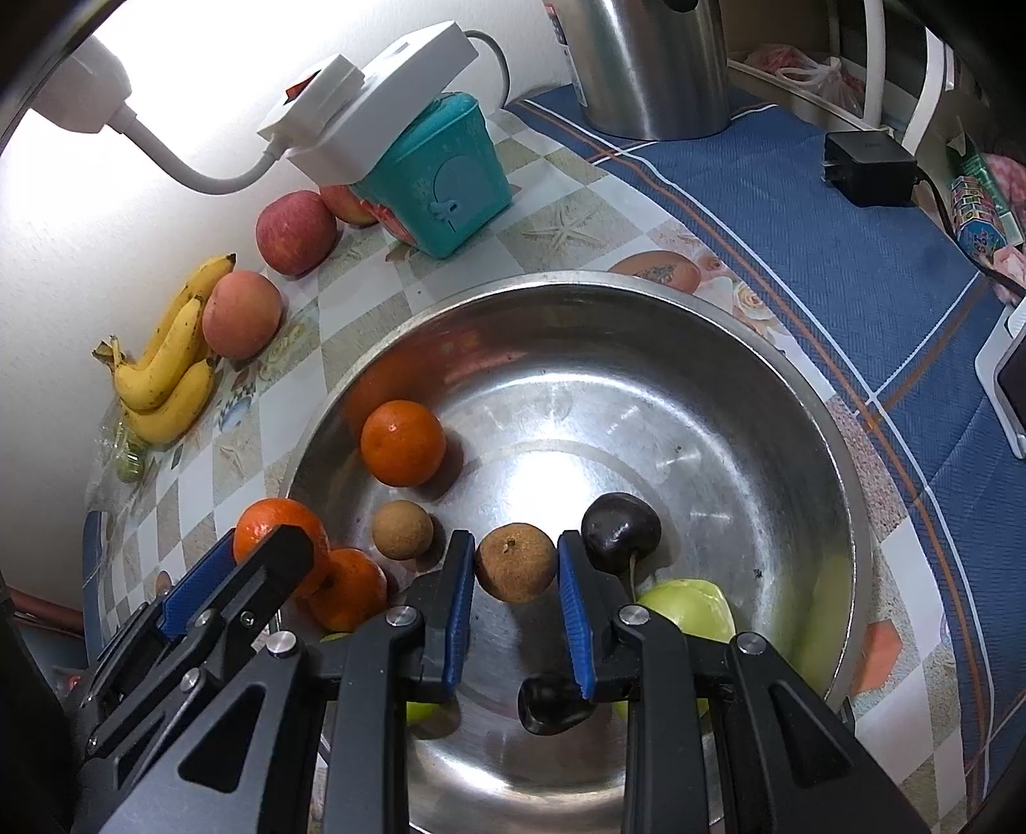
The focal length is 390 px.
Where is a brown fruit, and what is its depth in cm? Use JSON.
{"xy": [514, 560], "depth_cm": 11.1}
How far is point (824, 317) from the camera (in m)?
0.134
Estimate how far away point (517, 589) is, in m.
0.110
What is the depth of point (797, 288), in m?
0.143
